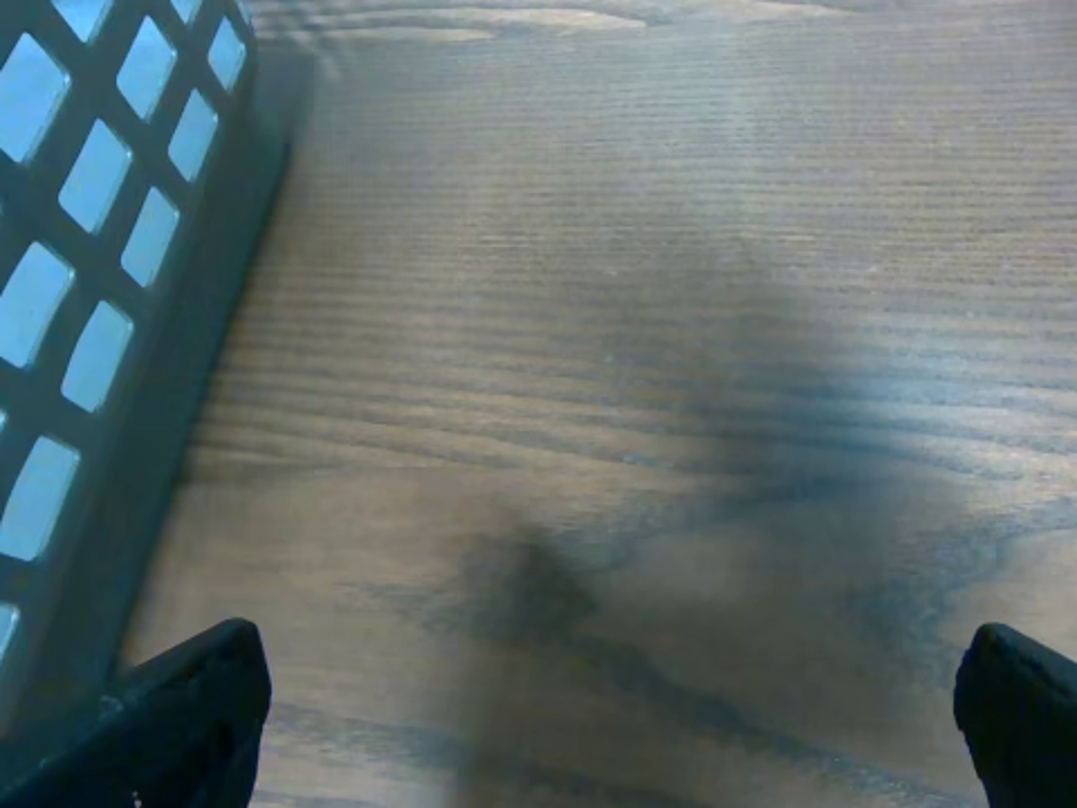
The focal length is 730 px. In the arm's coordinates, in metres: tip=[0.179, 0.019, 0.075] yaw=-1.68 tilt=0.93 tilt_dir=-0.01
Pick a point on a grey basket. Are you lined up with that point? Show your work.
Grey basket: pixel (86, 147)
Spot straight below the gripper: (647, 710)
Error right in the picture ≈ -0.119 m
Error up in the picture ≈ 0.112 m
Picture right, in the arm's axes = (cos(yaw), sin(yaw)) = (cos(-1.68), sin(-1.68)) = (-0.109, -0.994)
Picture up, in the arm's axes = (-sin(yaw), cos(yaw)) = (0.994, -0.109)
Move = error right * picture right + error up * picture up = -0.119 * (-0.109, -0.994) + 0.112 * (0.994, -0.109) = (0.124, 0.106) m
New position = tip + move = (0.179, 0.019) + (0.124, 0.106) = (0.303, 0.125) m
Length of the move = sqrt(0.124^2 + 0.106^2) = 0.163 m
Lined up (within 0.02 m)? 0.163 >= 0.02, so no
